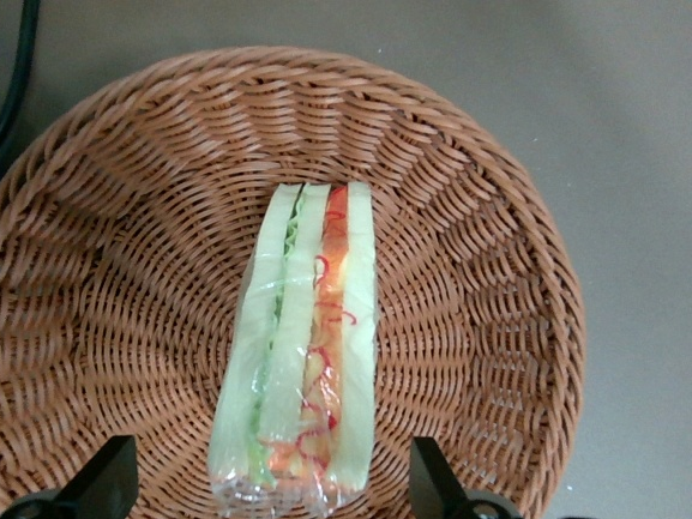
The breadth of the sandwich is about 0.051 metres.
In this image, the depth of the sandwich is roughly 0.159 metres.
